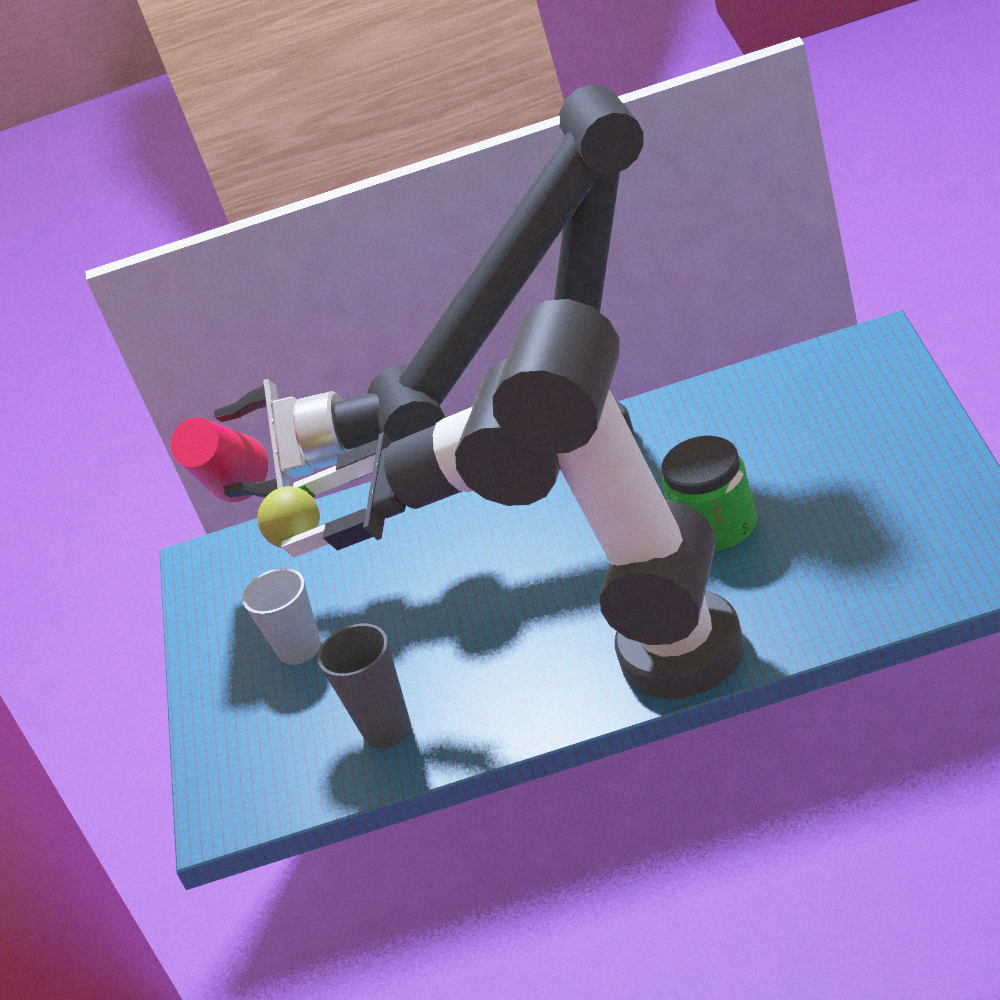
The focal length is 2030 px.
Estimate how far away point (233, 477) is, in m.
2.125
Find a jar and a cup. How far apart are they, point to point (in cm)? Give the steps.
Jar: at (712, 486), depth ≈ 202.0 cm
Cup: at (218, 455), depth ≈ 208.0 cm
Difference across the image ≈ 50.2 cm
Depth difference = 208.0 - 202.0 = 6.0 cm
Distance = sqrt(difference across the image^2 + depth difference^2) = sqrt(50.2^2 + 6.0^2) = 50.6 cm
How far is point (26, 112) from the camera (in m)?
5.195
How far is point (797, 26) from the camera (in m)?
4.445
